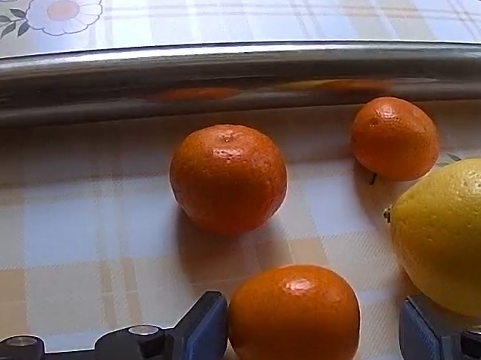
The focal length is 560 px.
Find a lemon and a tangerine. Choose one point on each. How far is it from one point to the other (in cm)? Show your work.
Lemon: pixel (479, 233), depth ≈ 16.4 cm
Tangerine: pixel (228, 176), depth ≈ 17.3 cm
Offset in the image plane ≈ 7.9 cm
Depth offset = 17.3 − 16.4 = 0.9 cm
Straight-line distance = √(offset in the image plane² + depth offset²) = √(7.9² + 0.9²) = 8.0 cm
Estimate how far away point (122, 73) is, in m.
0.194
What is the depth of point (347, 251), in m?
0.201
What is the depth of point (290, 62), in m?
0.217
